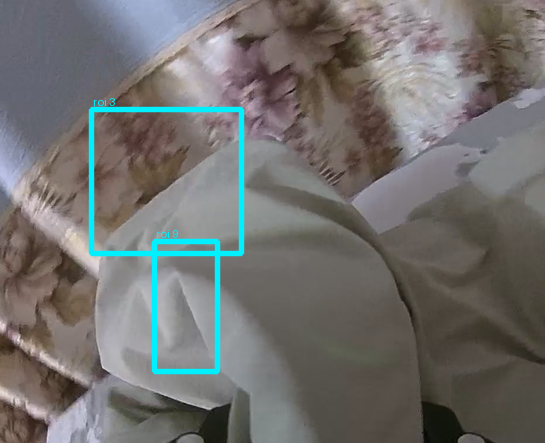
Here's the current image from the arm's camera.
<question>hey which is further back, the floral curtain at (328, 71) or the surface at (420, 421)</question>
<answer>floral curtain at (328, 71)</answer>
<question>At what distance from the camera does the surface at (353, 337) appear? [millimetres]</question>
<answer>100</answer>
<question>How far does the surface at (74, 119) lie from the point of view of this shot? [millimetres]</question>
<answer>344</answer>
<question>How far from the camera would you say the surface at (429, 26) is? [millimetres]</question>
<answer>388</answer>
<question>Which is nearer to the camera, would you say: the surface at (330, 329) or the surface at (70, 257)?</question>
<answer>surface at (330, 329)</answer>
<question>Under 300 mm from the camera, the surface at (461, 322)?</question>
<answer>yes</answer>
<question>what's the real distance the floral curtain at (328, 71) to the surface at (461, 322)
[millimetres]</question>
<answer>379</answer>
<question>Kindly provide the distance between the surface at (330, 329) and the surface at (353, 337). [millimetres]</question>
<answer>7</answer>
